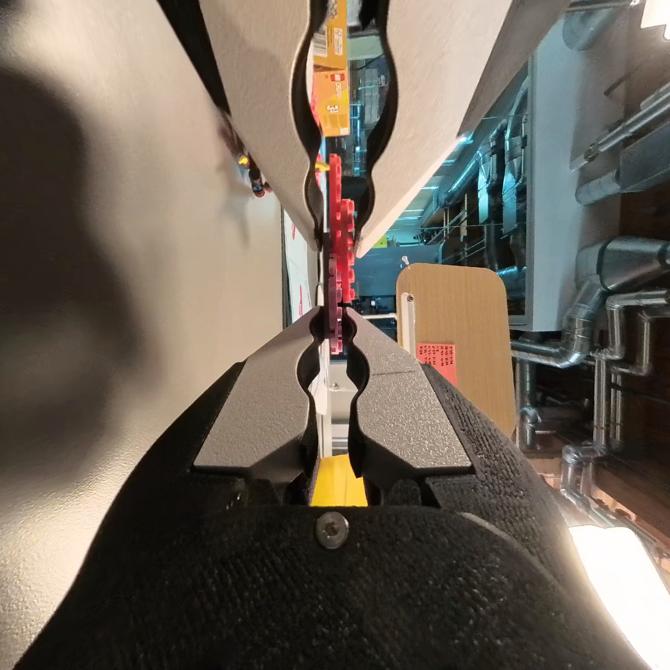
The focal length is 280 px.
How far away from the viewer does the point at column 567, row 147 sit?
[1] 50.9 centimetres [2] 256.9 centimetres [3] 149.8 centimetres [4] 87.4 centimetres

[2] 256.9 centimetres

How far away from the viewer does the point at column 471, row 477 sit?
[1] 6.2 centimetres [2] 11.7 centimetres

[1] 6.2 centimetres

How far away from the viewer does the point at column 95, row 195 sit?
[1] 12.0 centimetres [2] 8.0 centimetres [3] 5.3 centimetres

[2] 8.0 centimetres

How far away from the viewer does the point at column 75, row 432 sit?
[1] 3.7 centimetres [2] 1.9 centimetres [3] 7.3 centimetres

[3] 7.3 centimetres

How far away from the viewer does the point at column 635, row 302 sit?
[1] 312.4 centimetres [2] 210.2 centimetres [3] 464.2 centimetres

[2] 210.2 centimetres

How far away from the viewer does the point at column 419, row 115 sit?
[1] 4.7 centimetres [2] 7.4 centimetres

[2] 7.4 centimetres

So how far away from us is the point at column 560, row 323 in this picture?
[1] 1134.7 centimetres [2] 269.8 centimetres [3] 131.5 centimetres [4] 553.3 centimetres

[2] 269.8 centimetres

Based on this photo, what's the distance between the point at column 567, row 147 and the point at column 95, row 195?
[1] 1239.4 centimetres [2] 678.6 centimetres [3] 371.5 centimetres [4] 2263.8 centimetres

[3] 371.5 centimetres

